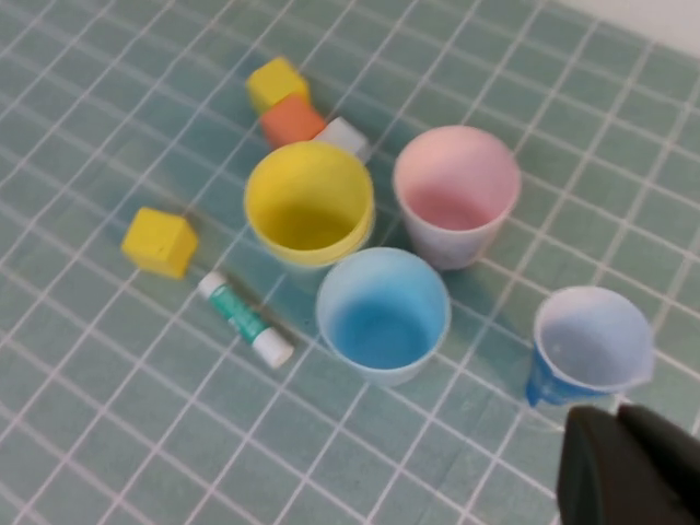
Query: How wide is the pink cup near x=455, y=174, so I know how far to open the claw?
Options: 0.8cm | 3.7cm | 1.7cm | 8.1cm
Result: 8.1cm
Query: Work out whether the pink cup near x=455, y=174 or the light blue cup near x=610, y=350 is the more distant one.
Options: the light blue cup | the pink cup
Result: the pink cup
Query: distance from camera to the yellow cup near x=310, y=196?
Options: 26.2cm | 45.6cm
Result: 45.6cm
